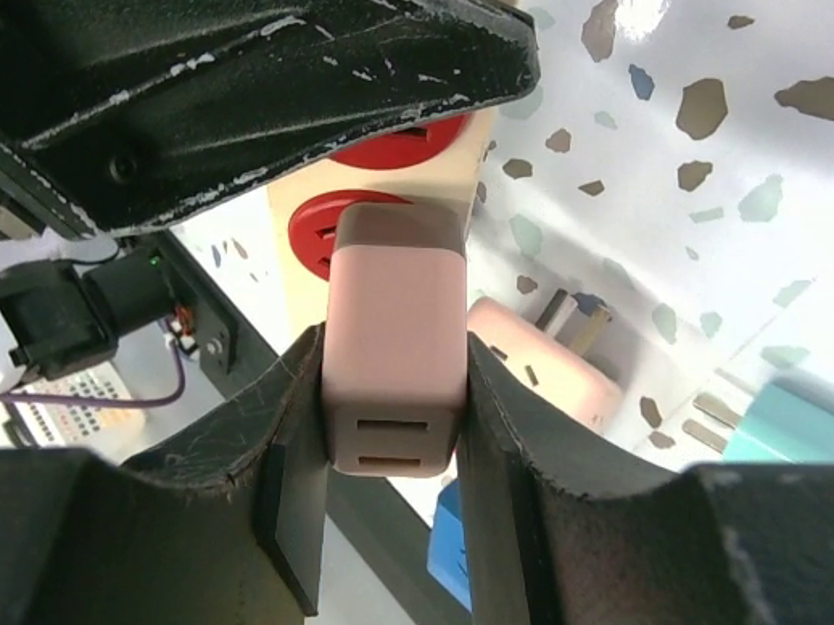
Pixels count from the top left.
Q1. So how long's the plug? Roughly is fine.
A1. 2in.

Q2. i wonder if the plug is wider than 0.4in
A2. Yes.

